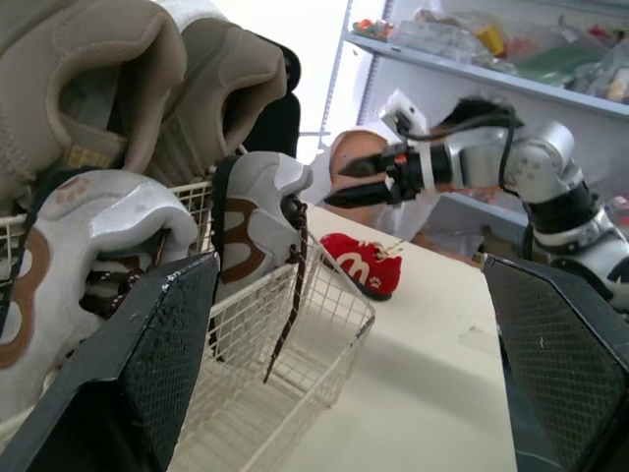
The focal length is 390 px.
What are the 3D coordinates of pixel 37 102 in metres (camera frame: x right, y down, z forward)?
(-0.119, -0.056, 0.163)

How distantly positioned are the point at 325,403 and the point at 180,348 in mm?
321

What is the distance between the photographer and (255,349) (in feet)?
1.033

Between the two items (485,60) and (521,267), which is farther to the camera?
(485,60)

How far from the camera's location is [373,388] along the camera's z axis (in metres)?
0.403

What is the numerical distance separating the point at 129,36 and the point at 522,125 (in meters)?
0.342

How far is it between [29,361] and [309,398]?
0.143m

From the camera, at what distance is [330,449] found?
1.063 feet

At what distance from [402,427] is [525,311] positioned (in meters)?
0.335

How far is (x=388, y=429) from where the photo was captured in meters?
0.361

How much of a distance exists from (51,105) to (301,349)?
0.331 meters

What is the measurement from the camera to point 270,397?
354 mm

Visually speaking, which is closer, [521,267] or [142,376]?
[142,376]

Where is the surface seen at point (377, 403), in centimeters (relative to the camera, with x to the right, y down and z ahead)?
(6.2, 16.9, 38.6)

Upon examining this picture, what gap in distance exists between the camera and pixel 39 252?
0.159 metres

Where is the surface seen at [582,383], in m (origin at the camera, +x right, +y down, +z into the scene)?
(0.045, 0.025, 0.064)

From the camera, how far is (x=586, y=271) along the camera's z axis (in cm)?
37.6

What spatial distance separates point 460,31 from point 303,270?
4.778 ft

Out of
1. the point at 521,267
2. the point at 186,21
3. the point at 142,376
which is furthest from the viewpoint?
the point at 186,21

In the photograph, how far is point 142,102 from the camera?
210 millimetres

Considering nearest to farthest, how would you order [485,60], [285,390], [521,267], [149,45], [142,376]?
[142,376]
[521,267]
[149,45]
[285,390]
[485,60]

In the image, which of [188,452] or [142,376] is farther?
[188,452]

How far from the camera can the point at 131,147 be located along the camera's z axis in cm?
21.3
